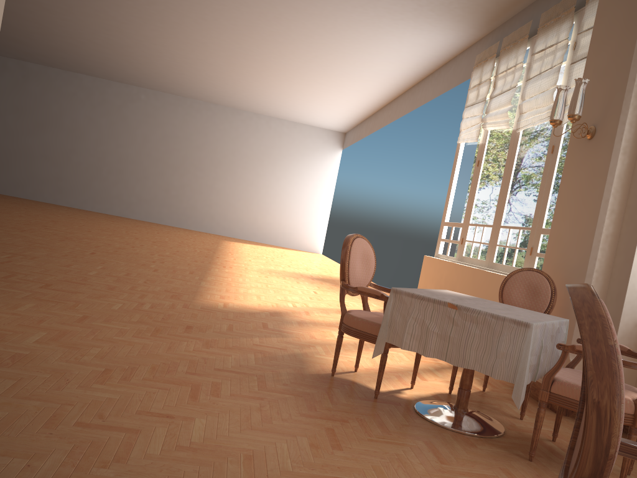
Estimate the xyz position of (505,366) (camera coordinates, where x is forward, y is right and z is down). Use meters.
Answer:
(2.67, 0.90, 0.59)

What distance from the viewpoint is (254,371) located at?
331 centimetres

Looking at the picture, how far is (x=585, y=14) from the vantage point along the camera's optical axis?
5132 millimetres

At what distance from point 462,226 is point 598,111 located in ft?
10.7

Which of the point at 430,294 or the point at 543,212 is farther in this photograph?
the point at 543,212

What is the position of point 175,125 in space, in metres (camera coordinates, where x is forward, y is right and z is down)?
(17.08, -4.42, -3.72)

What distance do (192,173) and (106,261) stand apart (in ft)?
35.5

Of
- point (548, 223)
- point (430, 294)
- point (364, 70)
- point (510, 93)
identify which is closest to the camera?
point (430, 294)

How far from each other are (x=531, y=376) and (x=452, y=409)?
1.85ft

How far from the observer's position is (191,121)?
17.1m

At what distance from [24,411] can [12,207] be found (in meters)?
11.7

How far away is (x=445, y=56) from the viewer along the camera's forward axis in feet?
29.3

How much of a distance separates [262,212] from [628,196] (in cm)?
1454

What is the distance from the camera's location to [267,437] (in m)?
2.37

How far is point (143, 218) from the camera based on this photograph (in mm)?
17122

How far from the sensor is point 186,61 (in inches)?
494

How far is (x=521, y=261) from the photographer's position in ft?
18.1

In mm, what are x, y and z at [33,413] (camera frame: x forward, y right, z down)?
(2164, -1119, 658)

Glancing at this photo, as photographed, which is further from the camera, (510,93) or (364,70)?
(364,70)

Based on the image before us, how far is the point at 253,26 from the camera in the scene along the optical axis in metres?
9.30

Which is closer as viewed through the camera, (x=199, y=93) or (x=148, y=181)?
(x=199, y=93)

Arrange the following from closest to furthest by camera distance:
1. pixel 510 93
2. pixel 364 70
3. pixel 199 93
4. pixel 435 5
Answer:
pixel 510 93 < pixel 435 5 < pixel 364 70 < pixel 199 93

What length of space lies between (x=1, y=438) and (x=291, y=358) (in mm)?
2105
